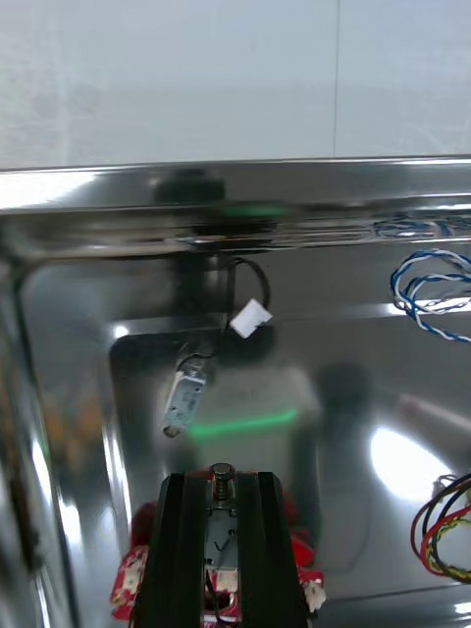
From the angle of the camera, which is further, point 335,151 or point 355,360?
point 355,360

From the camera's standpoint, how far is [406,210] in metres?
0.133

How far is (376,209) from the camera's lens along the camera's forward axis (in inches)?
5.13

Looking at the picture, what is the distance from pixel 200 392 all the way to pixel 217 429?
28mm

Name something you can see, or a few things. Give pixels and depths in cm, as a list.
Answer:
- shiny metal tray [244,186]: 11.0 cm

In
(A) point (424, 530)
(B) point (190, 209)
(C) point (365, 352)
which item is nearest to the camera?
(B) point (190, 209)

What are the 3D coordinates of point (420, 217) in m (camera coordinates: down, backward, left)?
(-0.032, -0.142, -0.072)

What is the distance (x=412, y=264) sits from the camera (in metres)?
0.152

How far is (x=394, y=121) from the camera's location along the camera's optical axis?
0.454 feet

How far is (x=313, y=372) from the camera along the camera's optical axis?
0.159 m

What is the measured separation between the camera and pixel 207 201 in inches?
4.33

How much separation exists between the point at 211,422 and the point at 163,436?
0.82 inches

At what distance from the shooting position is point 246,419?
6.37 inches

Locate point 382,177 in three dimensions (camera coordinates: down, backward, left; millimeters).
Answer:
(-38, -114, -46)

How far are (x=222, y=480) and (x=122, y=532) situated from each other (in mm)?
97

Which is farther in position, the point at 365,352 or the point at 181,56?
the point at 365,352

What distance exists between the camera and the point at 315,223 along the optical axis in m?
0.139

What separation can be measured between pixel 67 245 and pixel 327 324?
0.337 ft
